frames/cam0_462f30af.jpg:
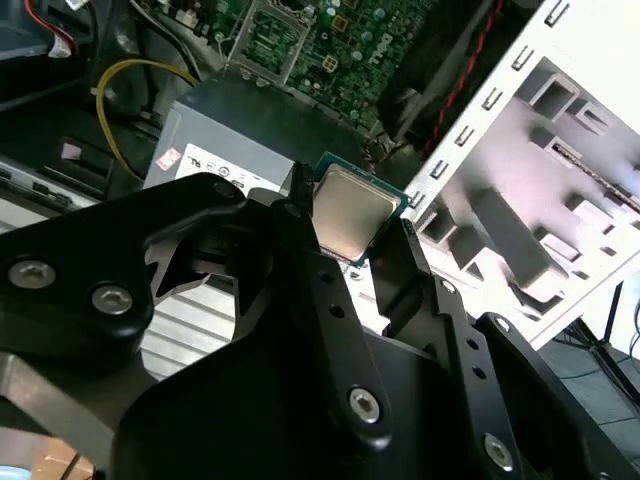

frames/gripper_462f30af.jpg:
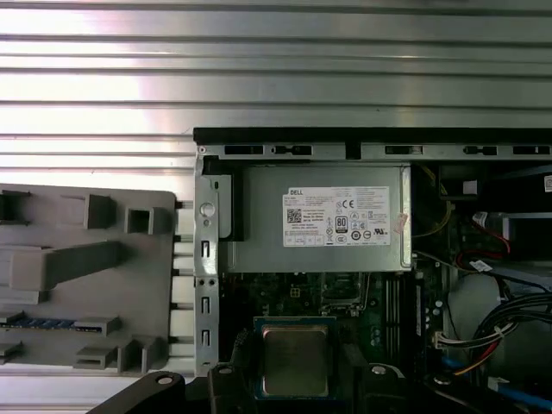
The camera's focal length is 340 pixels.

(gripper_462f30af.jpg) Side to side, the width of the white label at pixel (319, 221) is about 43mm.
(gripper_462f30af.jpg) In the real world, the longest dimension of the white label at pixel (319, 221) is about 77mm.
